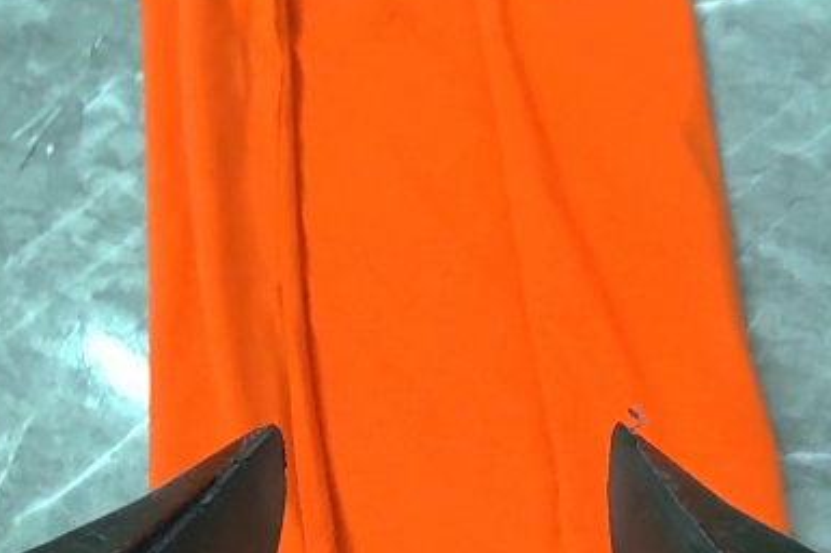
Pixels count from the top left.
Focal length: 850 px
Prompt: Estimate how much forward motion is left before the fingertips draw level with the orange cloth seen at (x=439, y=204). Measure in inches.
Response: Measured along the approach axis, the fingertips are short of the orange cloth by 7.4 inches.

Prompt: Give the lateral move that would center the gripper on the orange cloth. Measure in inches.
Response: In the left-right direction, the orange cloth is displaced from the claw by 0.4 inches left.

